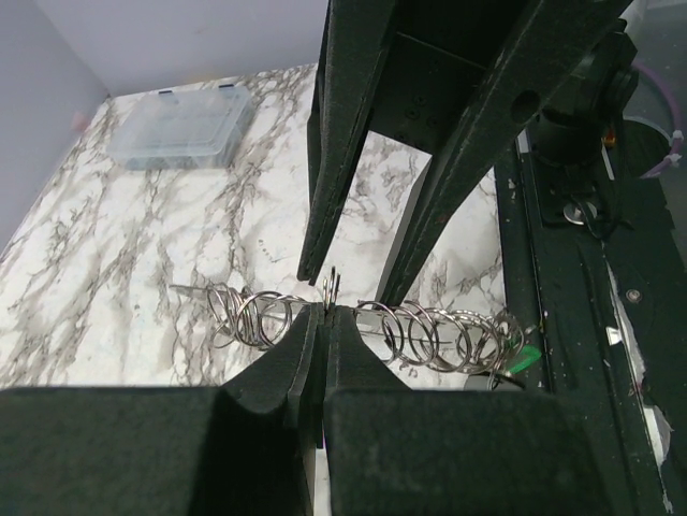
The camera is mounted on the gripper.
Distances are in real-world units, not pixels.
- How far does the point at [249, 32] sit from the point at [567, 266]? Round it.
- I'd say 24 inches.
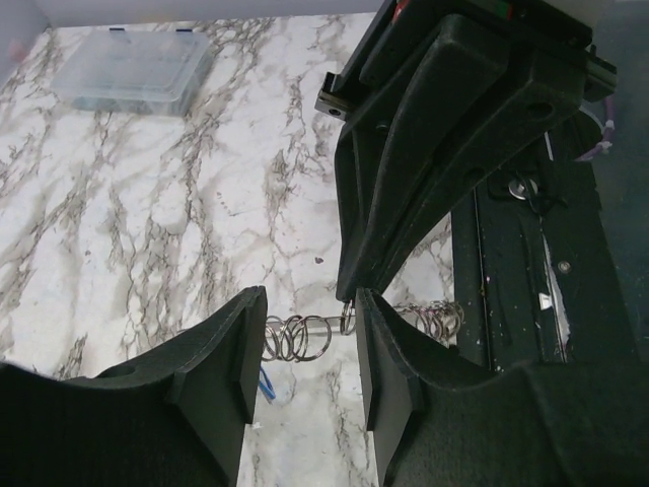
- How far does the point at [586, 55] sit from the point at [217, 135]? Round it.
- I'd say 19 inches.
